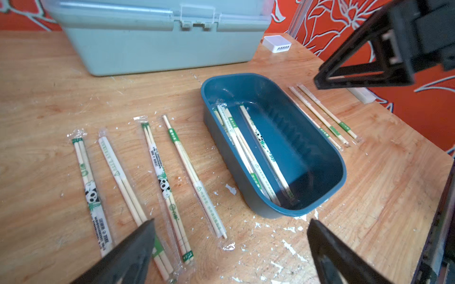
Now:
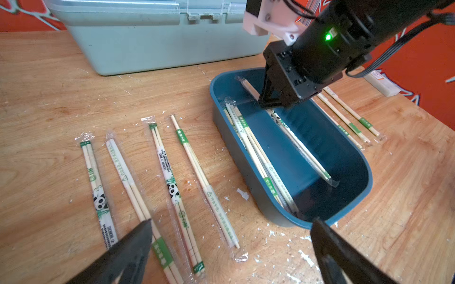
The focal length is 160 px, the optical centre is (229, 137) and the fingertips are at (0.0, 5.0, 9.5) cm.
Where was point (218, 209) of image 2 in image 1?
[207, 202]
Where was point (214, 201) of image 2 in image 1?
[204, 195]
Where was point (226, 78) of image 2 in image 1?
[217, 82]
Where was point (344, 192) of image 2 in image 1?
[323, 186]
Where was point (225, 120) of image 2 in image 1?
[216, 120]
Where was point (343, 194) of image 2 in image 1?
[321, 188]
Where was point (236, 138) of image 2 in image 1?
[226, 137]
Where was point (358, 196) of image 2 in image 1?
[332, 189]
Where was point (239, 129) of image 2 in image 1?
[229, 129]
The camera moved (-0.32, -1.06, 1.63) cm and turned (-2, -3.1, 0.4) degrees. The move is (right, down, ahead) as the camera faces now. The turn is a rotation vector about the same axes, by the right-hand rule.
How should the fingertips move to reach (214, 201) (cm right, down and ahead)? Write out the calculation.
Match in image 1: (204, 195)
Lens distortion: small
Without the rotation = (204, 195) rotated by (2, 3.1, -0.4) degrees = (213, 189)
Shift in y = 189 − 201 = -12 px
Pixels from centre = 189 − 137 = 52 px
Depth = (focal length × move down − pixels from centre × move ahead) / shift = (160 × (-1.06) − 52 × 1.63) / (-12) = (-169.6 − 84.76) / (-12) = -254.36 / (-12) = 21.2 cm
Right of the camera ≈ -2.0 cm
Down from the camera ≈ 7.9 cm
From the fingertips = (right, down, depth) − fingertips = (-2.0, 7.9, 21.2) − (0.0, 5.0, 9.5) = (-2.0, 2.9, 11.7) cm
Between the fingers? no
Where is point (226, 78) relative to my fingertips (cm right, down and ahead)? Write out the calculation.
Match in image 1: (217, 82)
Lens distortion: small
Without the rotation = (217, 82) rotated by (2, 3.1, -0.4) degrees = (225, 76)
Shift in y = 76 − 78 = -2 px, too small to triangulate
Depth by eye ≈ 27.3 cm
Right of the camera ≈ -0.5 cm
Down from the camera ≈ -9.4 cm
From the fingertips = (right, down, depth) − fingertips = (-0.5, -9.4, 27.3) − (0.0, 5.0, 9.5) = (-0.5, -14.4, 17.8) cm
Between the fingers? no
